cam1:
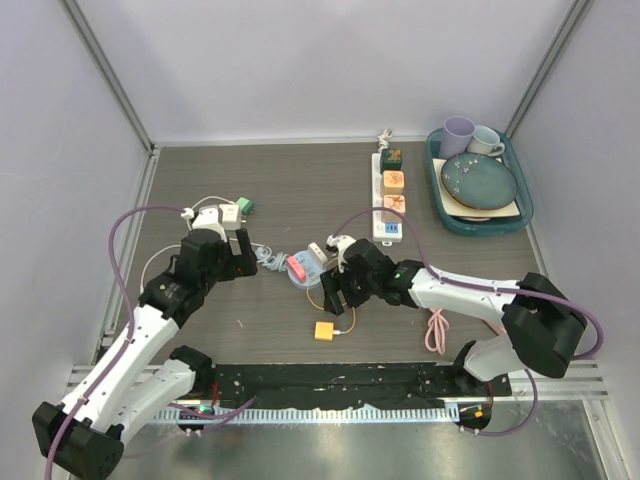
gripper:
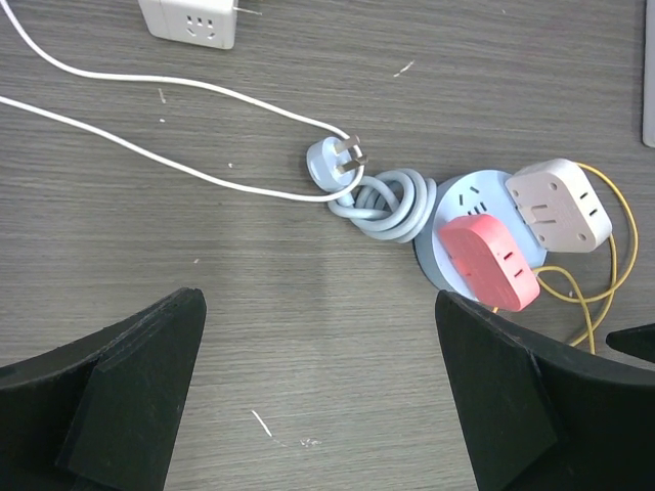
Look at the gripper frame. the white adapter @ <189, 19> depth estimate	25.3 centimeters
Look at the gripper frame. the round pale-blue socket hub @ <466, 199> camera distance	29.4 centimeters
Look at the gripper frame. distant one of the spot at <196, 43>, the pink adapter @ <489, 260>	the spot at <196, 43>
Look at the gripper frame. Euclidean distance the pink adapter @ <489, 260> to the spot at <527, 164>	14.9 centimeters
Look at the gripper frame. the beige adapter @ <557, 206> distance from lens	26.0 centimeters
